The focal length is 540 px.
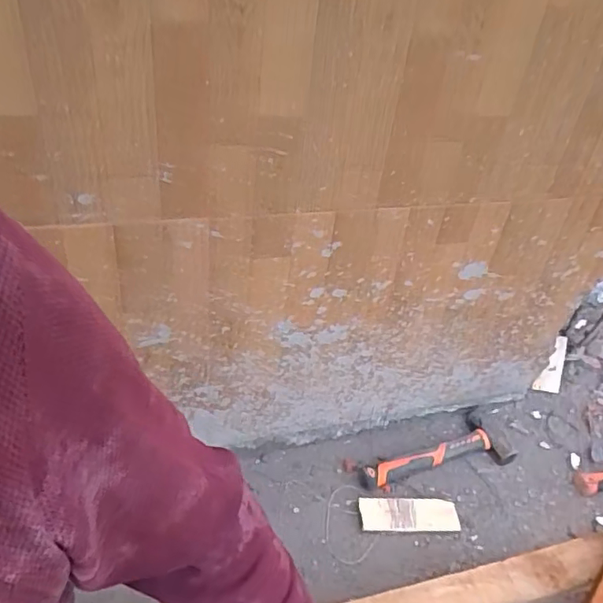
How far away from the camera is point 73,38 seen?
0.451m

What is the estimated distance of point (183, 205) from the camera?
0.572m

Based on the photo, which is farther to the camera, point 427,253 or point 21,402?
point 427,253

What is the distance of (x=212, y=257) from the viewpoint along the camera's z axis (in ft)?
2.041

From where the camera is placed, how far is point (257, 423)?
2.724ft

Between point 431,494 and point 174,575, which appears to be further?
point 431,494

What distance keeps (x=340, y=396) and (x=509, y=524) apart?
1.101 feet

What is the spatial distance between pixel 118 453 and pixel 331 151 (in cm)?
43.4

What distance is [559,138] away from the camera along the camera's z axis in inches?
26.31

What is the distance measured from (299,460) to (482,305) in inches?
15.38

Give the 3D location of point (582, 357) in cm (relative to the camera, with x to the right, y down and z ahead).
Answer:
(59.6, 12.0, 114.7)

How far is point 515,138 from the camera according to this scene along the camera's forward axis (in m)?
0.649

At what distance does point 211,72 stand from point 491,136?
334mm

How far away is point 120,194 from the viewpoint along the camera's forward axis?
1.792 feet

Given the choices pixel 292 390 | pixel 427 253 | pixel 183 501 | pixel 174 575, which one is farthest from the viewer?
pixel 292 390

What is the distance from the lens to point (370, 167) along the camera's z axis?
0.613 m

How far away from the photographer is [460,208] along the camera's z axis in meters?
0.688

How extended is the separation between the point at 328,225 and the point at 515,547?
0.577 meters

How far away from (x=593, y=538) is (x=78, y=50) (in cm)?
90.5

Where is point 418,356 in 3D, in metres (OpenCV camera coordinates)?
(0.184, 0.086, 0.848)

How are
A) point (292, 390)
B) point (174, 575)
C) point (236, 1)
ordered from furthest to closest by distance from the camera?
point (292, 390) > point (236, 1) > point (174, 575)

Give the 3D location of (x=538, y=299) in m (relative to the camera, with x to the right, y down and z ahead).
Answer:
(0.372, -0.003, 0.849)

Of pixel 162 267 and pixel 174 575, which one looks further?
pixel 162 267
